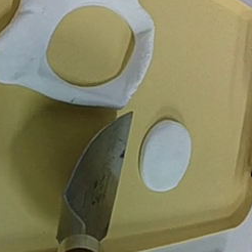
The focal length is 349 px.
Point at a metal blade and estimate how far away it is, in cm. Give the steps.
Location: (98, 179)
Edges: (70, 178), (116, 188)
Size in the image = √((116 - 70)² + (188 - 178)²) = 47 px
Real size ≈ 2.3 cm
Depth = focal length · real size / size in the image = 349 · 2.3 / 47 = 17.1 cm
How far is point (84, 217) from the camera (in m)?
0.149
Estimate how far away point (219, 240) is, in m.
0.350
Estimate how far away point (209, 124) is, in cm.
29.1
